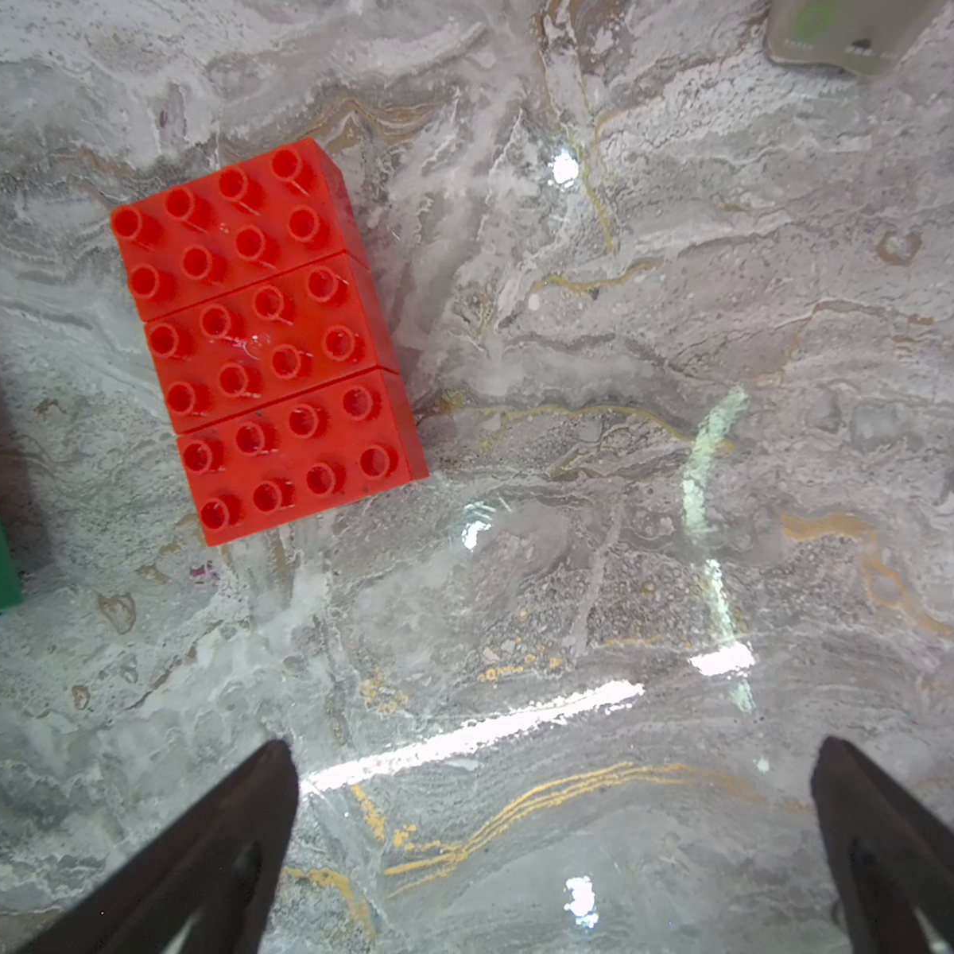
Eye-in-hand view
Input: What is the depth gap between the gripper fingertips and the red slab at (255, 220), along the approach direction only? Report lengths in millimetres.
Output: The red slab at (255, 220): 105 mm.
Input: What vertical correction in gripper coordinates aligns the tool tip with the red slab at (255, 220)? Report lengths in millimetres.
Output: Move 78 mm up.
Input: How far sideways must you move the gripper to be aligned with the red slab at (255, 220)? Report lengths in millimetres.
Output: For the red slab at (255, 220): 87 mm left.
